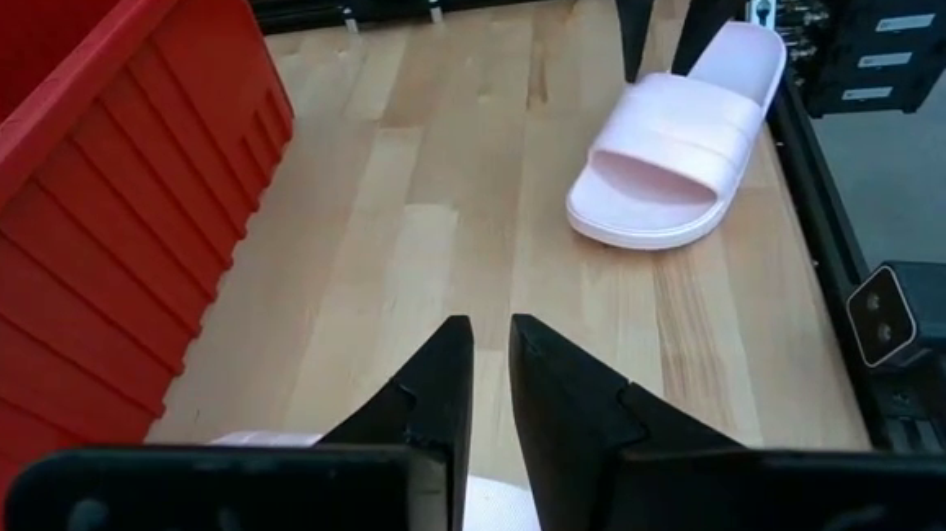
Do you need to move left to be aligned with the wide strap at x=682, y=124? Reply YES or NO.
NO.

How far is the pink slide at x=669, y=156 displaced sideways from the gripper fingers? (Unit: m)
Right: 0.148 m.

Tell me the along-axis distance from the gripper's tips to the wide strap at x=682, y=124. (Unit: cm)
26.3 cm.

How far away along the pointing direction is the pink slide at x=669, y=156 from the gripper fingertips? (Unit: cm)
25.1 cm.

